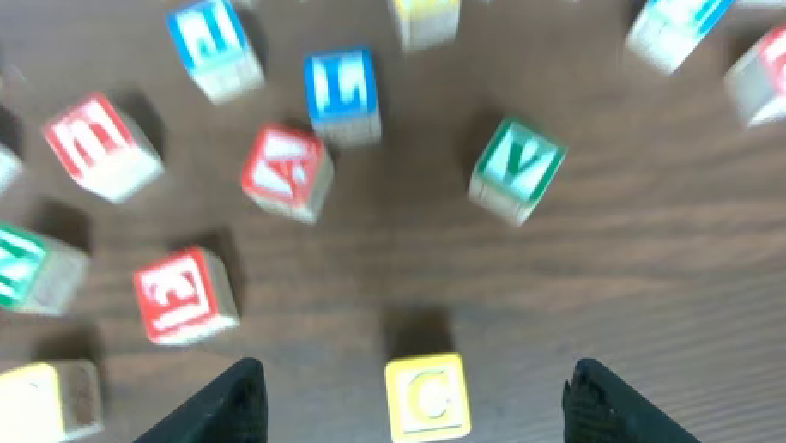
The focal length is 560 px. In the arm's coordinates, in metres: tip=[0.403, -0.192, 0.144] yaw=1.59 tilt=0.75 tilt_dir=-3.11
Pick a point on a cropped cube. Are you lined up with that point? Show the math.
Cropped cube: pixel (38, 400)
Going straight down, the gripper lands at: (409, 376)
Gap right in the image: about -0.144 m
Gap up in the image: about -0.011 m
Image right, in the arm's axes = (cos(yaw), sin(yaw)) = (cos(1.59), sin(1.59)) = (-0.019, 1.000)
Image up, in the arm's axes = (-sin(yaw), cos(yaw)) = (-1.000, -0.019)
Move = gap right * image right + gap up * image up = -0.144 * (-0.019, 1.000) + (-0.011) * (-1.000, -0.019) = (0.014, -0.144) m
Goal = tip + move = (0.403, -0.192) + (0.014, -0.144) = (0.417, -0.336) m
Distance to move = sqrt(0.014^2 + (-0.144)^2) = 0.145 m
Lined up (within 0.02 m)? 0.145 >= 0.02, so no
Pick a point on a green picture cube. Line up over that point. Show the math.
Green picture cube: pixel (23, 272)
Going straight down, the gripper lands at: (409, 376)
Gap right in the image: about -0.159 m
Gap up in the image: about 0.038 m
Image right, in the arm's axes = (cos(yaw), sin(yaw)) = (cos(1.59), sin(1.59)) = (-0.019, 1.000)
Image up, in the arm's axes = (-sin(yaw), cos(yaw)) = (-1.000, -0.019)
Move = gap right * image right + gap up * image up = -0.159 * (-0.019, 1.000) + 0.038 * (-1.000, -0.019) = (-0.035, -0.160) m
Goal = tip + move = (0.403, -0.192) + (-0.035, -0.160) = (0.368, -0.352) m
Distance to move = sqrt((-0.035)^2 + (-0.160)^2) = 0.164 m
Already lined up (within 0.02 m)? 0.164 >= 0.02, so no
